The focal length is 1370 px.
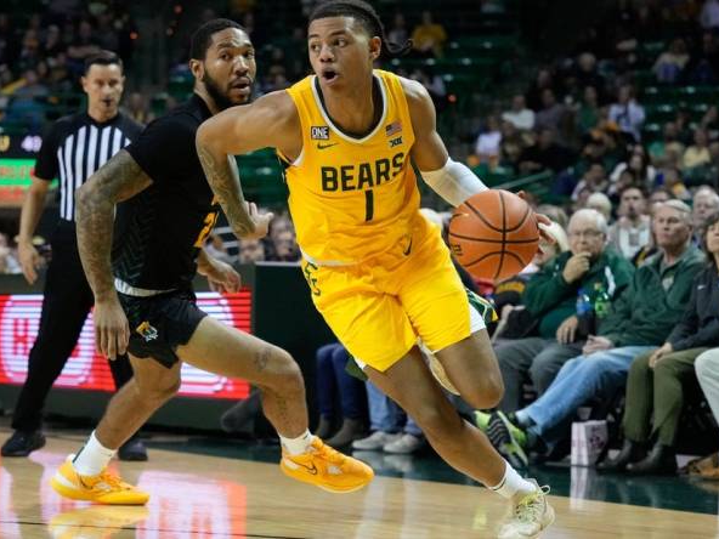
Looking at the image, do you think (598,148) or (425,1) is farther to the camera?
(425,1)

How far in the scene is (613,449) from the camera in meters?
8.11

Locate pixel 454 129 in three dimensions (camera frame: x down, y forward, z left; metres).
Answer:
(-1.80, 17.63, -1.23)

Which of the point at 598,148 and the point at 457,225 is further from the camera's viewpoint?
the point at 598,148

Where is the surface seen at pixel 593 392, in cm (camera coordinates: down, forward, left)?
(69, 766, -130)

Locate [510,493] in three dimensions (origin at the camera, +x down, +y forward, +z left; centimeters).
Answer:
(78, 476, -52)

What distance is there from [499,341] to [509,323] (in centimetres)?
13

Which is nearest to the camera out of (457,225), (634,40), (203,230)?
(457,225)

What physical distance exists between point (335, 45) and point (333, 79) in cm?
13

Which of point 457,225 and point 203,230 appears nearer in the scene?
point 457,225

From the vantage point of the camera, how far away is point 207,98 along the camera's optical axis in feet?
18.7

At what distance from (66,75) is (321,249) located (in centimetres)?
1633

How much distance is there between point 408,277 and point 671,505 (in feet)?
6.82

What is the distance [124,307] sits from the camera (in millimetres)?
5373

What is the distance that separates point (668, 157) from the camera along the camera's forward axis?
13.9m

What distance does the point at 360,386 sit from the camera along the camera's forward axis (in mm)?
8531

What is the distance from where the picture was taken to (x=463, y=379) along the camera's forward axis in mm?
4524

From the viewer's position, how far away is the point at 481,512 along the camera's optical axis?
5579 mm

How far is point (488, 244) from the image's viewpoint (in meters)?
4.63

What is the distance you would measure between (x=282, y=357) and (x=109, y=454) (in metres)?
0.87

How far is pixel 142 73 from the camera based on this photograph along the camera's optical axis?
21.5m

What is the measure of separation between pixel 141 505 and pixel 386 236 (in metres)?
1.75

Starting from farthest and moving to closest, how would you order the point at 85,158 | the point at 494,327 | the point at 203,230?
the point at 494,327, the point at 85,158, the point at 203,230
